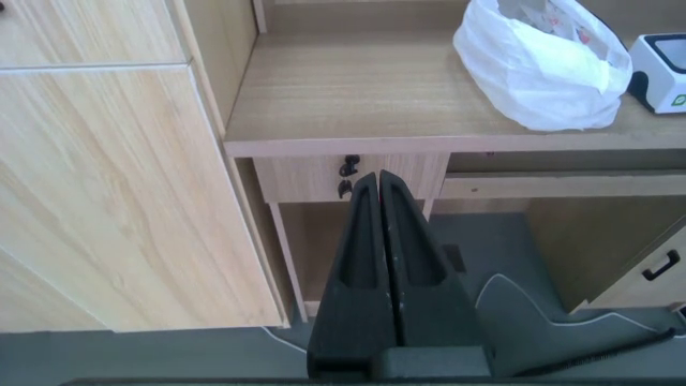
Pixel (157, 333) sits 1.000 meters from the camera.
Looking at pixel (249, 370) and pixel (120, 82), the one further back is pixel (249, 370).
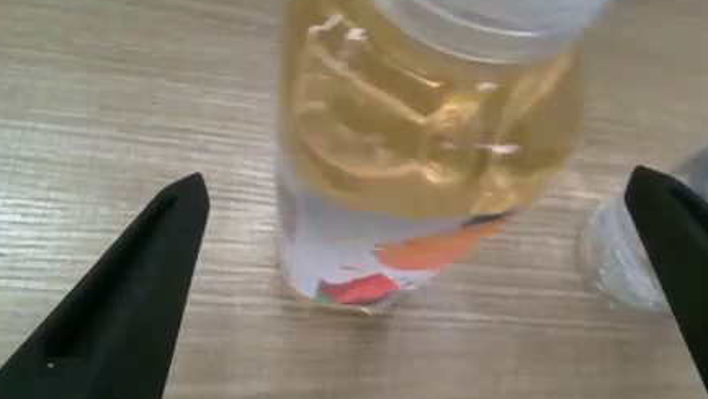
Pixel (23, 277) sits 0.229 meters from the camera.
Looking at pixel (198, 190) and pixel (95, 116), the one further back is pixel (95, 116).
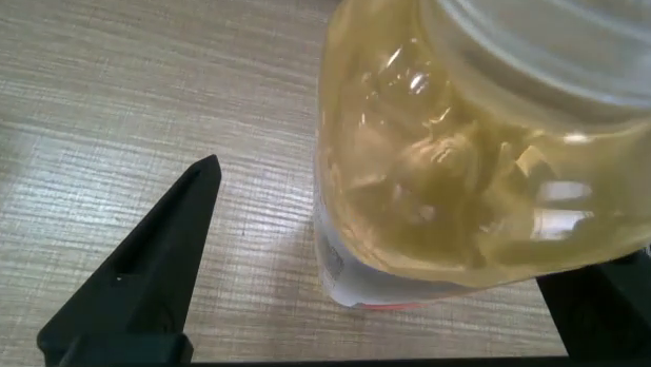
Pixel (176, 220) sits 0.090 meters from the camera.
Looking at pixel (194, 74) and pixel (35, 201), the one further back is pixel (194, 74).
